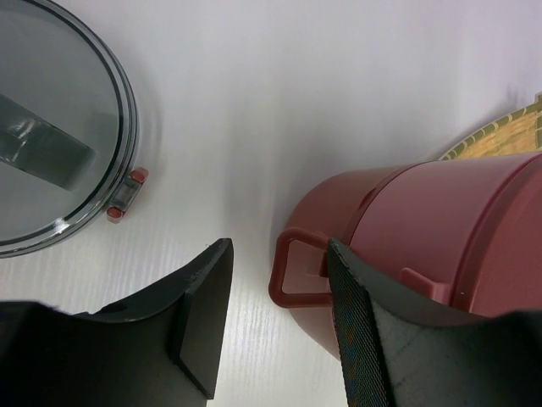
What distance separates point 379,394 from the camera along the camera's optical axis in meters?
0.073

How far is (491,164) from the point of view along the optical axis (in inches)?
5.70

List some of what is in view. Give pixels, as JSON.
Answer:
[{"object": "clear round lid", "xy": [51, 145]}]

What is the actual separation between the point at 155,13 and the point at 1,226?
0.161 m

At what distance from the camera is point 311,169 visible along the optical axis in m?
0.271

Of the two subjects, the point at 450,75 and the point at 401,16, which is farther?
the point at 450,75

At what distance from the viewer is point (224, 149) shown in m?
0.242

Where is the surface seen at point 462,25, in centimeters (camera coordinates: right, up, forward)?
(19.2, 18.3, 33.6)

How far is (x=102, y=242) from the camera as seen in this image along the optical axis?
0.696 feet

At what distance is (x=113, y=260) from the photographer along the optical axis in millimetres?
215

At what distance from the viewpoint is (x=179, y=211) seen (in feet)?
0.757

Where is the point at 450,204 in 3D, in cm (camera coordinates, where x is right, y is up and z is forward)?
(7.2, 0.0, 13.5)

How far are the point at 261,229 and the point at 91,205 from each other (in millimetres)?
120

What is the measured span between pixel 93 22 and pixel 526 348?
0.847 ft

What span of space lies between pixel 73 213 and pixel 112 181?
0.084 ft

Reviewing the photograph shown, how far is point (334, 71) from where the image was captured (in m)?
0.277

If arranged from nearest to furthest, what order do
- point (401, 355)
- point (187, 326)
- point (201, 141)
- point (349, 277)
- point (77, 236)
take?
point (401, 355) < point (187, 326) < point (349, 277) < point (77, 236) < point (201, 141)

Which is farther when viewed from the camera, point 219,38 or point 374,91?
point 374,91
